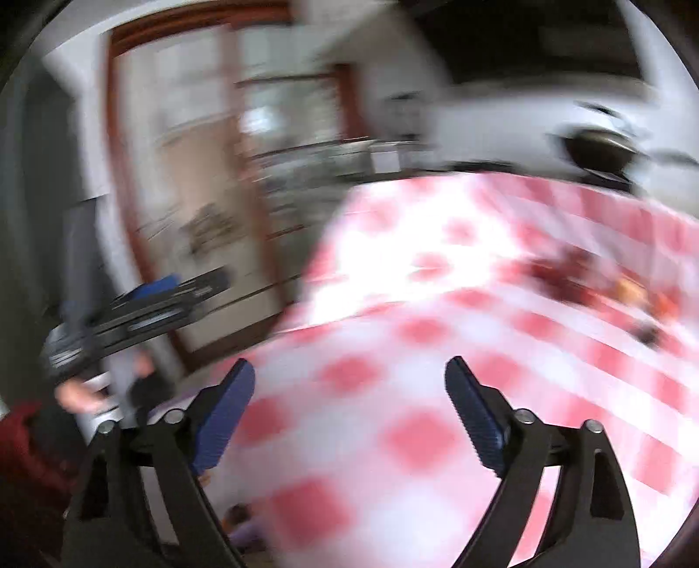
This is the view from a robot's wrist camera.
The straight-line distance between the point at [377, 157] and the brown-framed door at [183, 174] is 112.5 cm.
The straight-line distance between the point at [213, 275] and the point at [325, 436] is 17.3 cm.
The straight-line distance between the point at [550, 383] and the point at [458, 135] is 118.4 cm.
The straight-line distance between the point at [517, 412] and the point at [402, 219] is 37.5 cm.
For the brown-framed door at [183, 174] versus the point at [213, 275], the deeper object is the brown-framed door at [183, 174].
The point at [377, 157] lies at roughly 104.8 cm from the camera.
